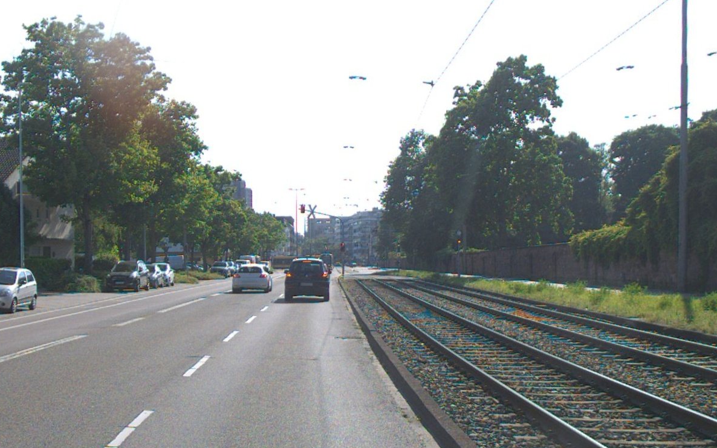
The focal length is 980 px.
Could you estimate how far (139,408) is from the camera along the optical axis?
10.2 m

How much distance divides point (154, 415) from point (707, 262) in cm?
3105

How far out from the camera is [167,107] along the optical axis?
6858cm

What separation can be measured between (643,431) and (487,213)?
228 ft

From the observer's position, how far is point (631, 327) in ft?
70.3

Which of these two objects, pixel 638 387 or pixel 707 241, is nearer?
pixel 638 387

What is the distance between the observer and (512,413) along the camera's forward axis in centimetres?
1016

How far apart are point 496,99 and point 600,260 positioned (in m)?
32.9

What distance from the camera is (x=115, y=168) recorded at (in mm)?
54672

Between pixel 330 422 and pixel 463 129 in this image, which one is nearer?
pixel 330 422

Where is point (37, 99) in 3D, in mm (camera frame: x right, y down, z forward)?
(-17835, -6600, 53649)

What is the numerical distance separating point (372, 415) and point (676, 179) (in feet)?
105

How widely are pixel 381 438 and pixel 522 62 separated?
240 feet

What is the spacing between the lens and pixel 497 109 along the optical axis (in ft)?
252

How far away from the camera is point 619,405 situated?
11.2 m

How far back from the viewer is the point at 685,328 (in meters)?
20.2

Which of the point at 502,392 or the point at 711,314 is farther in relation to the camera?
the point at 711,314

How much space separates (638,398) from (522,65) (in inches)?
2719

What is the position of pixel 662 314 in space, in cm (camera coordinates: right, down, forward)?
(698, 199, 2283)

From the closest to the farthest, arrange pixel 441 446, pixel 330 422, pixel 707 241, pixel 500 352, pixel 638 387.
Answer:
pixel 441 446 → pixel 330 422 → pixel 638 387 → pixel 500 352 → pixel 707 241

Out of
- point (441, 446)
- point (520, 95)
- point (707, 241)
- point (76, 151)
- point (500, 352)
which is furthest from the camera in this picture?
point (520, 95)

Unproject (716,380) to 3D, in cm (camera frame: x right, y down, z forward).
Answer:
(464, 194, 1291)

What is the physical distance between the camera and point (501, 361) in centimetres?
1587
